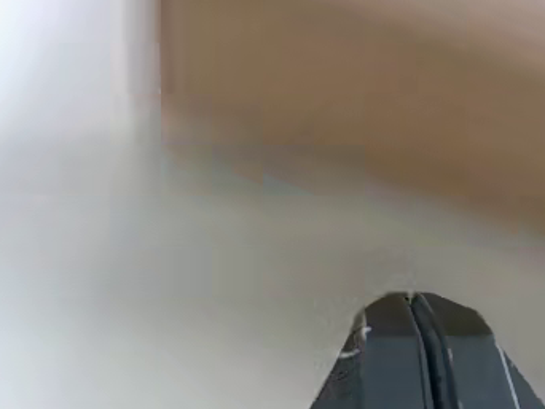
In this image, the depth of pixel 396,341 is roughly 7.1 cm.
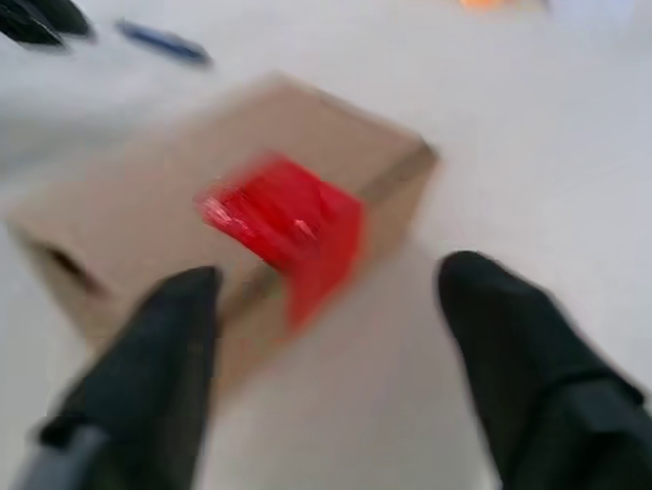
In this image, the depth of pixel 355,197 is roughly 18.3 cm.
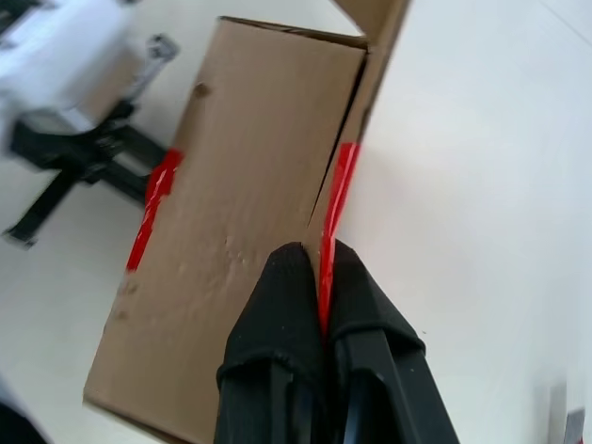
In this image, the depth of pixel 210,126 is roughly 12.7 cm.
